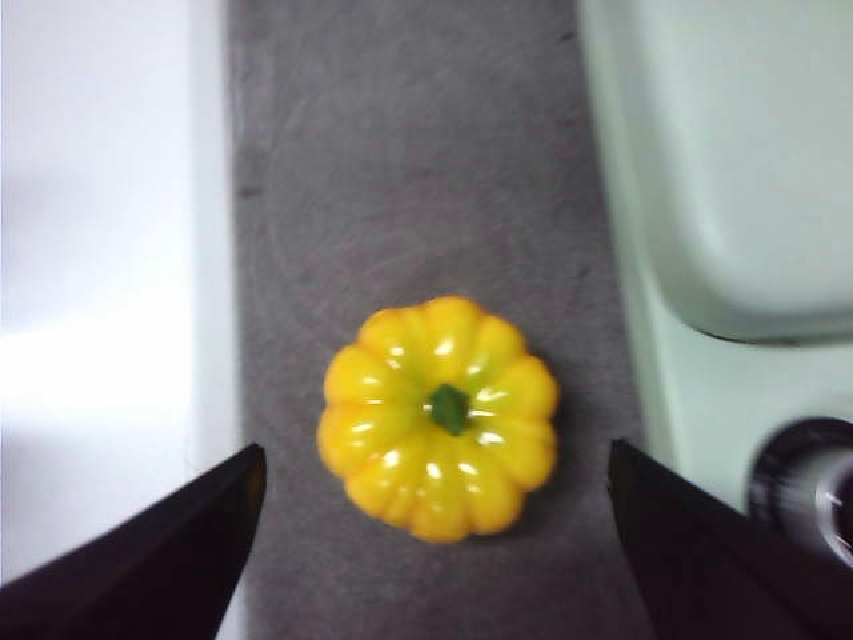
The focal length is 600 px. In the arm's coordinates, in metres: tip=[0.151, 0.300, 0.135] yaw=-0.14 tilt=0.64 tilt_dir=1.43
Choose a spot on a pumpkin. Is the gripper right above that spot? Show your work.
Pumpkin: at (440, 418)
Spot straight below the gripper: (437, 469)
Offset right in the picture: about 0.001 m
Offset up in the picture: about 0.014 m
Picture right, in the arm's axes = (cos(yaw), sin(yaw)) = (cos(-0.14), sin(-0.14)) = (0.990, -0.140)
Picture up, in the arm's axes = (-sin(yaw), cos(yaw)) = (0.140, 0.990)
Move = offset right * picture right + offset up * picture up = 0.001 * (0.990, -0.140) + 0.014 * (0.140, 0.990) = (0.003, 0.014) m
New position = tip + move = (0.151, 0.300) + (0.003, 0.014) = (0.154, 0.314) m
Distance to move = sqrt(0.003^2 + 0.014^2) = 0.014 m
Lined up (within 0.02 m)? 0.014 < 0.02, so yes
